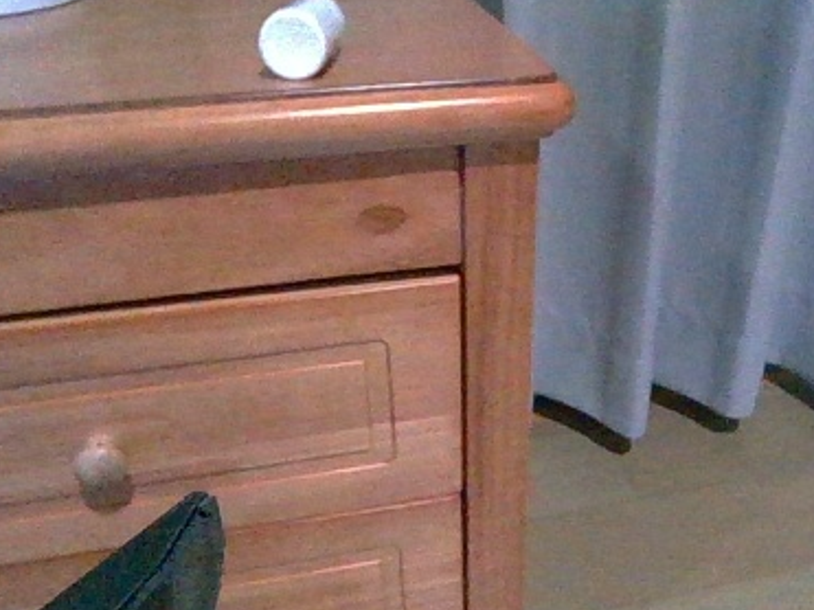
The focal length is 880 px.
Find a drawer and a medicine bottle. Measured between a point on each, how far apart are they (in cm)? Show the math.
Drawer: pixel (130, 431), depth ≈ 44.8 cm
Medicine bottle: pixel (301, 38), depth ≈ 39.0 cm
Offset across the image ≈ 20.9 cm
Depth offset = 44.8 − 39.0 = 5.8 cm
Distance = √(offset across the image² + depth offset²) = √(20.9² + 5.8²) = 21.7 cm
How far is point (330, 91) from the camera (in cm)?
38.5
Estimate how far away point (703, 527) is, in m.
0.868
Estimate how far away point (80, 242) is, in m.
0.392
